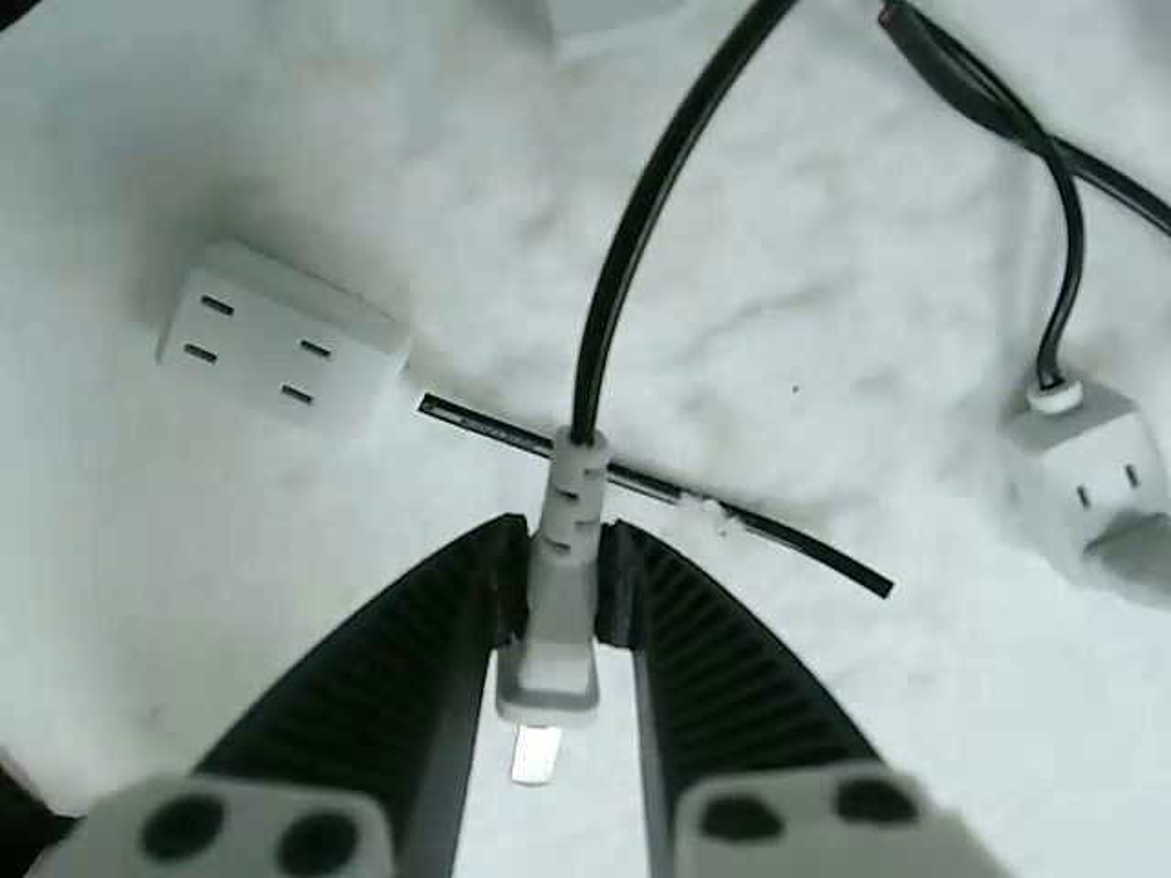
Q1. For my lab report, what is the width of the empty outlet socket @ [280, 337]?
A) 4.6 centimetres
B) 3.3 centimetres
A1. B

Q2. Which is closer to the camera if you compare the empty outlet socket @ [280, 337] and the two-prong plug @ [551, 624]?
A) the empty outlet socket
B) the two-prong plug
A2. B

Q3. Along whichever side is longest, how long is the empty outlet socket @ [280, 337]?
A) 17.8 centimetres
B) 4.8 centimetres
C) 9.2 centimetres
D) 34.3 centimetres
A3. B

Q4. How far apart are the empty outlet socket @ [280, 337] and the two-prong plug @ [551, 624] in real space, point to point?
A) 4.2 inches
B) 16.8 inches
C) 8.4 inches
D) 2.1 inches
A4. A

